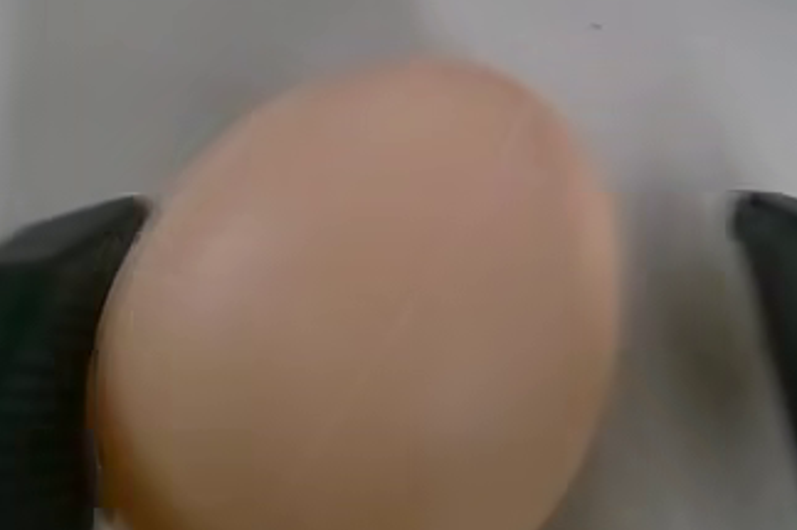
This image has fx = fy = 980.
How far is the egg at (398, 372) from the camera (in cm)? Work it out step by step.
True size ≈ 4.1 cm
Opposite edges: (161, 211), (565, 485)
Size in pixels = √((565 - 161)² + (485 - 211)²) = 488 px
Distance from the camera = focal length · true size / size in pixels = 980 · 4.1 / 488 = 8.2 cm
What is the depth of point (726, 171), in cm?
11.0
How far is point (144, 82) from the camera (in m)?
0.124
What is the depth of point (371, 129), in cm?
8.3
